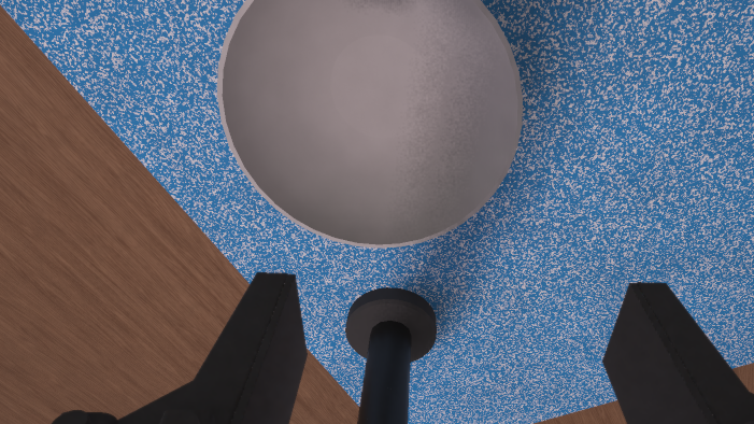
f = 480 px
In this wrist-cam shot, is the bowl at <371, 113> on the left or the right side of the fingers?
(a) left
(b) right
(a)
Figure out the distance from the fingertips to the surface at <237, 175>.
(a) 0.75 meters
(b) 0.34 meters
(b)
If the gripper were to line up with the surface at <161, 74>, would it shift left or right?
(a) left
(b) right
(a)
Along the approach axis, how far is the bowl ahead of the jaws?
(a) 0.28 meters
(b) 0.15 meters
(a)
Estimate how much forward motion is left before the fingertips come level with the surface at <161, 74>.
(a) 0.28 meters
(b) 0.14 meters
(a)
